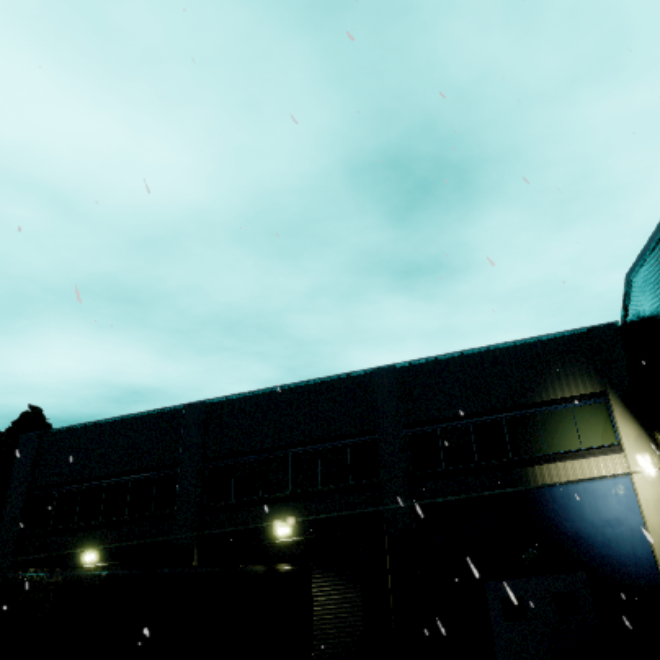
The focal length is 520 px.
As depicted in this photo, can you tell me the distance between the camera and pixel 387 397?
19142mm

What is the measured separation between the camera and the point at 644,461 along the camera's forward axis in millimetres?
15141

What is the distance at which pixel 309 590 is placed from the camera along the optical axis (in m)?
17.2

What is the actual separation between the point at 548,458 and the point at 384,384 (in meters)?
6.25

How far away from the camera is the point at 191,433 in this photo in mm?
21670

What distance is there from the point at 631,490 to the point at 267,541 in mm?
12227

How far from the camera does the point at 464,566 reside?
639 inches

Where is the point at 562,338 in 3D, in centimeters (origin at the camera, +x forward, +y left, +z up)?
(1772, -835, -31)

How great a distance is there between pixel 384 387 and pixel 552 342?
6317mm

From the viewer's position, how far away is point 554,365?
1749 cm

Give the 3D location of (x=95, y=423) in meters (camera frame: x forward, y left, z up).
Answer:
(23.86, 9.71, -3.94)

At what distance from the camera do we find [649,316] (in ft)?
45.8

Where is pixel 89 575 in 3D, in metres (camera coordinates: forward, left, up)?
(9.60, 3.98, -4.14)

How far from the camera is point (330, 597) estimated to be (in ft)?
58.1

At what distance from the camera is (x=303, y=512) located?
1892cm
